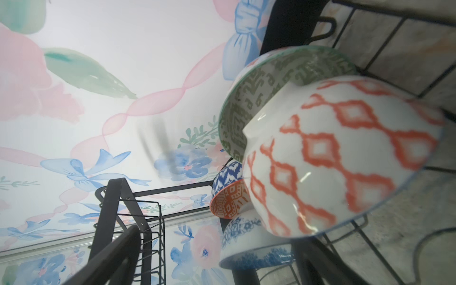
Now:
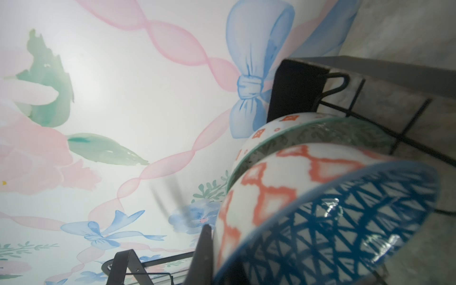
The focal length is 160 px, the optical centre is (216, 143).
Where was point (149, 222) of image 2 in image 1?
[135, 165]
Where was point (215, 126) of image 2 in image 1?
[208, 63]
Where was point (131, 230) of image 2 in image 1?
[116, 172]
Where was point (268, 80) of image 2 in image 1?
[266, 14]
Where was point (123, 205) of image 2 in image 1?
[108, 143]
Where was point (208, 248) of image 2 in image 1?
on the gripper
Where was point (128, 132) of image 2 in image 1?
[115, 56]
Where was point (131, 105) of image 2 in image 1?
[119, 20]
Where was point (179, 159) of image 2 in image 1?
[168, 97]
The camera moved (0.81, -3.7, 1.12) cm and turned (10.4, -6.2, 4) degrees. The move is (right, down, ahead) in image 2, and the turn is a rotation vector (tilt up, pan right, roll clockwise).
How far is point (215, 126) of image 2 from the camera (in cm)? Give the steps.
Match in image 1: (208, 63)
Lens distortion: small, but non-square pixels can throw off triangulation
Depth ≈ 20.6 cm
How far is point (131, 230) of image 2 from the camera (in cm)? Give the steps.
Match in image 1: (116, 172)
Lens distortion: small, but non-square pixels can throw off triangulation
Depth ≈ 34.4 cm
